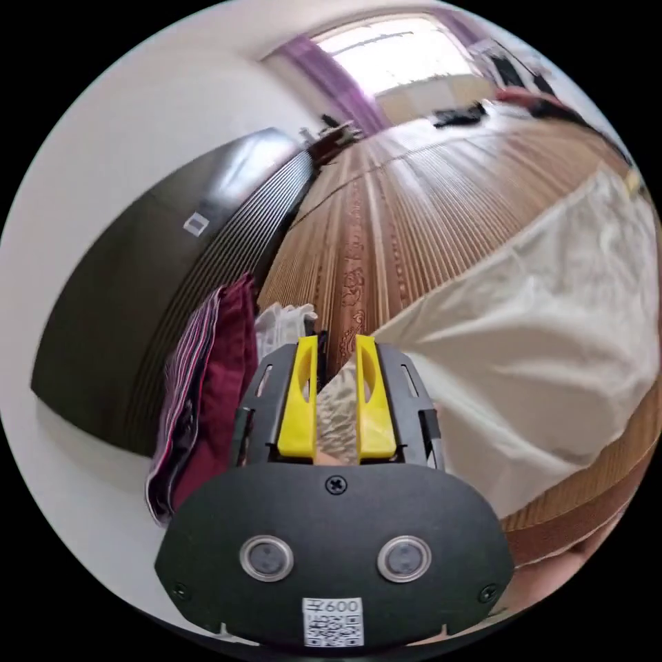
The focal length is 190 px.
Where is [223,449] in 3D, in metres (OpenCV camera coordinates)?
(-0.137, 0.137, 0.194)

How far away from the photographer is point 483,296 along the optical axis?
0.948 ft

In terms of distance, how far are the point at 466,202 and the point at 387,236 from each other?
0.27 metres

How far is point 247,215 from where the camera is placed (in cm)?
104.9

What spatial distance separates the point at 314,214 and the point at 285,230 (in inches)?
14.12

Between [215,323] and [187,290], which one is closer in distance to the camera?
[215,323]

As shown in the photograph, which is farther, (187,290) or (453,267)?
(187,290)

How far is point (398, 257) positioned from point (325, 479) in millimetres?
520

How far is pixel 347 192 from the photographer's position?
0.87 m

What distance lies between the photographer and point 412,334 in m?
0.36

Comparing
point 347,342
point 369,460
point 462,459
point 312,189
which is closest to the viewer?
point 369,460

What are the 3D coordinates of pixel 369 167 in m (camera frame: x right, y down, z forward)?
(0.205, -1.020, 0.890)

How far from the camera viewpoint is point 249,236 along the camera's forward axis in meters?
1.04

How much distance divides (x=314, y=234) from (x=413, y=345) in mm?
761

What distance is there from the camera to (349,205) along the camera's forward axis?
0.77 m

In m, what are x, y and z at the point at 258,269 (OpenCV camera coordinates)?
(-0.451, -0.405, 1.068)

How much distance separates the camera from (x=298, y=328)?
34.2 cm

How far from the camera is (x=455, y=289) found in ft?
1.08

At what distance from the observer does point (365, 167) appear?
0.92 metres

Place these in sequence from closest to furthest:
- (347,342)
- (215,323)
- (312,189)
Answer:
(215,323) < (347,342) < (312,189)

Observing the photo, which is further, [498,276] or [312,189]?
[312,189]

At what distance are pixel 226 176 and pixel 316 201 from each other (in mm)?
671

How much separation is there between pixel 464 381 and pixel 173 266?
1.11 m
